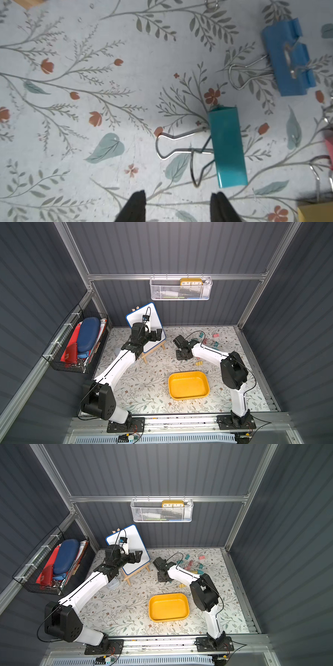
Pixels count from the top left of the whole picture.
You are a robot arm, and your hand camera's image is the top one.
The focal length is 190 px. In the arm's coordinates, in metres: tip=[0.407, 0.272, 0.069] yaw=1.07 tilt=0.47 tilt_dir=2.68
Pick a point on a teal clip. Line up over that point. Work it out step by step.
Teal clip: at (226, 146)
Spot straight below the gripper: (183, 162)
Offset right in the picture ≈ 0.031 m
Offset up in the picture ≈ 0.019 m
Picture right, in the arm's axes = (cos(yaw), sin(yaw)) = (cos(1.07), sin(1.07)) = (0.480, 0.877)
Picture up, in the arm's axes = (-sin(yaw), cos(yaw)) = (-0.877, 0.480)
Move = offset right * picture right + offset up * picture up = 0.031 * (0.480, 0.877) + 0.019 * (-0.877, 0.480) = (-0.002, 0.036) m
Goal = tip + move = (0.407, 0.272) + (-0.002, 0.036) = (0.405, 0.308) m
Length of the move = sqrt((-0.002)^2 + 0.036^2) = 0.036 m
Already lined up (within 0.02 m)? 0.036 >= 0.02, so no
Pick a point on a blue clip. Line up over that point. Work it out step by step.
Blue clip: at (287, 60)
Spot straight below the gripper: (183, 162)
Offset right in the picture ≈ 0.078 m
Offset up in the picture ≈ 0.076 m
Picture right, in the arm's axes = (cos(yaw), sin(yaw)) = (cos(1.07), sin(1.07)) = (0.480, 0.877)
Picture up, in the arm's axes = (-sin(yaw), cos(yaw)) = (-0.877, 0.480)
Move = offset right * picture right + offset up * picture up = 0.078 * (0.480, 0.877) + 0.076 * (-0.877, 0.480) = (-0.029, 0.105) m
Goal = tip + move = (0.407, 0.272) + (-0.029, 0.105) = (0.378, 0.377) m
Length of the move = sqrt((-0.029)^2 + 0.105^2) = 0.109 m
Already lined up (within 0.02 m)? 0.109 >= 0.02, so no
